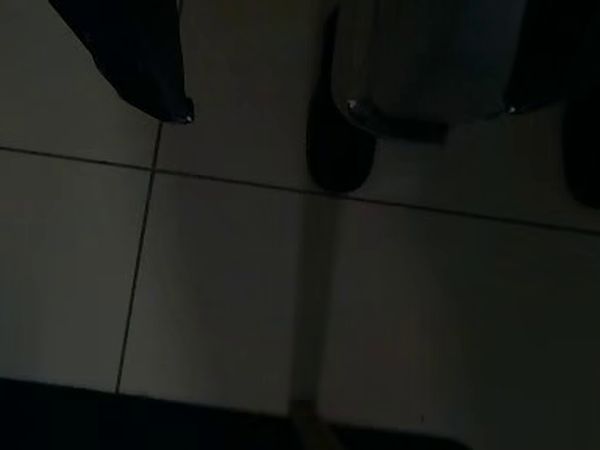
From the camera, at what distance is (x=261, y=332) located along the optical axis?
655mm

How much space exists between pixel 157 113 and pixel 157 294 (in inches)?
22.56

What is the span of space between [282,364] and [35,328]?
26.2 cm

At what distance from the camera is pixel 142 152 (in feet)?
2.166

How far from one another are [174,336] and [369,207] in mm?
246

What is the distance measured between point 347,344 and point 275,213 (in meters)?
0.156

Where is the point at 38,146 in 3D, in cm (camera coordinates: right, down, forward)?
(-28.3, -8.5, 66.1)

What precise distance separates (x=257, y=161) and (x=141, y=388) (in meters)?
0.266

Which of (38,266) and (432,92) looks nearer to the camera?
(432,92)

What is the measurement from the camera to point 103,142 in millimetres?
661

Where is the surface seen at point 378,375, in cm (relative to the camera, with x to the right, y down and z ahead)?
(8.2, 15.7, 65.6)

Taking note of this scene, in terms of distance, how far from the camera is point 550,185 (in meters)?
0.655

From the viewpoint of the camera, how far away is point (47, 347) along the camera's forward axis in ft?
2.148

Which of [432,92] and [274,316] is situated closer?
[432,92]

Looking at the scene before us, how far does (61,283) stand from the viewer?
656mm

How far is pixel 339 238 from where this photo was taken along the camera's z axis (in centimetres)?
65.6

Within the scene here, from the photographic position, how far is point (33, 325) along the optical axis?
65.5 centimetres

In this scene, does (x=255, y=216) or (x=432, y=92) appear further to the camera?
(x=255, y=216)

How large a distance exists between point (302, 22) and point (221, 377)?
38.8 cm

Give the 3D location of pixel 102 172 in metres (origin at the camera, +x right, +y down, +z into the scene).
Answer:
(-0.212, -0.056, 0.659)

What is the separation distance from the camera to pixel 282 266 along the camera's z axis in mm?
656
